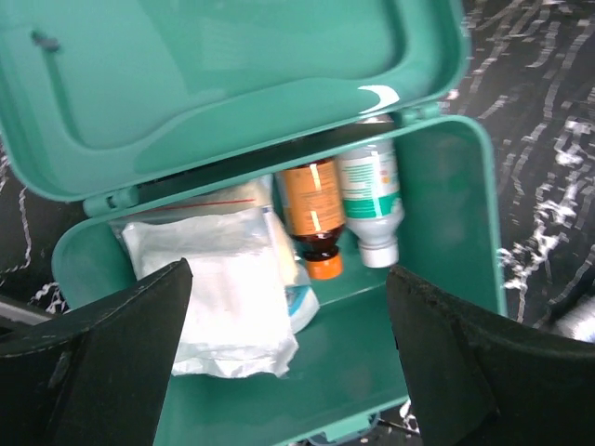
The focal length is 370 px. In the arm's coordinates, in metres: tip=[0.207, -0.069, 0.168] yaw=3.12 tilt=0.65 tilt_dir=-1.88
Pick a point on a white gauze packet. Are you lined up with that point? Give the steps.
White gauze packet: at (223, 288)
Spot straight below the gripper: (264, 230)
Gap right in the picture ≈ -0.025 m
Gap up in the picture ≈ -0.033 m
Picture right, in the arm's axes = (cos(yaw), sin(yaw)) = (cos(3.12), sin(3.12)) = (-1.000, 0.022)
Picture up, in the arm's axes = (-sin(yaw), cos(yaw)) = (-0.022, -1.000)
Move = gap right * picture right + gap up * picture up = -0.025 * (-1.000, 0.022) + (-0.033) * (-0.022, -1.000) = (0.026, 0.032) m
Goal = tip + move = (0.207, -0.069) + (0.026, 0.032) = (0.233, -0.037) m
Distance to move = sqrt(0.026^2 + 0.032^2) = 0.041 m
Lined up (within 0.02 m)? 0.041 >= 0.02, so no
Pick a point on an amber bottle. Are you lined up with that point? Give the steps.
Amber bottle: at (313, 210)
Spot straight below the gripper: (264, 230)
Gap right in the picture ≈ 0.039 m
Gap up in the picture ≈ 0.002 m
Picture right, in the arm's axes = (cos(yaw), sin(yaw)) = (cos(3.12), sin(3.12)) = (-1.000, 0.022)
Picture up, in the arm's axes = (-sin(yaw), cos(yaw)) = (-0.022, -1.000)
Move = gap right * picture right + gap up * picture up = 0.039 * (-1.000, 0.022) + 0.002 * (-0.022, -1.000) = (-0.039, -0.001) m
Goal = tip + move = (0.207, -0.069) + (-0.039, -0.001) = (0.168, -0.070) m
Distance to move = sqrt((-0.039)^2 + (-0.001)^2) = 0.039 m
Lined up (within 0.02 m)? 0.039 >= 0.02, so no
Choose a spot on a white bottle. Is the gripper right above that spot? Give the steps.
White bottle: at (372, 199)
Spot straight below the gripper: (264, 230)
Gap right in the picture ≈ 0.082 m
Gap up in the picture ≈ 0.009 m
Picture right, in the arm's axes = (cos(yaw), sin(yaw)) = (cos(3.12), sin(3.12)) = (-1.000, 0.022)
Picture up, in the arm's axes = (-sin(yaw), cos(yaw)) = (-0.022, -1.000)
Move = gap right * picture right + gap up * picture up = 0.082 * (-1.000, 0.022) + 0.009 * (-0.022, -1.000) = (-0.082, -0.007) m
Goal = tip + move = (0.207, -0.069) + (-0.082, -0.007) = (0.125, -0.076) m
Distance to move = sqrt((-0.082)^2 + (-0.007)^2) = 0.082 m
Lined up (within 0.02 m)? 0.082 >= 0.02, so no
